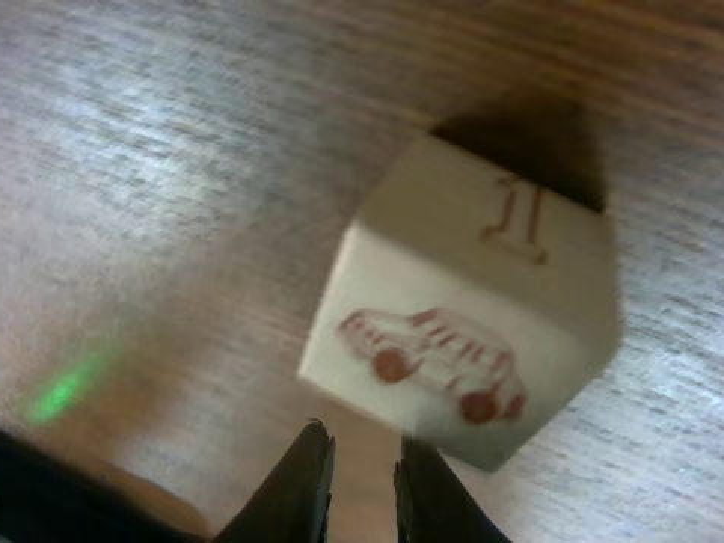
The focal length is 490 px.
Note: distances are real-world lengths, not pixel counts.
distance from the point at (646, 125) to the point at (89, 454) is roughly 22 cm
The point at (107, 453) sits 19 cm from the camera.
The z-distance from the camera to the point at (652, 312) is 8 cm.
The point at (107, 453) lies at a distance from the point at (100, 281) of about 10 cm.
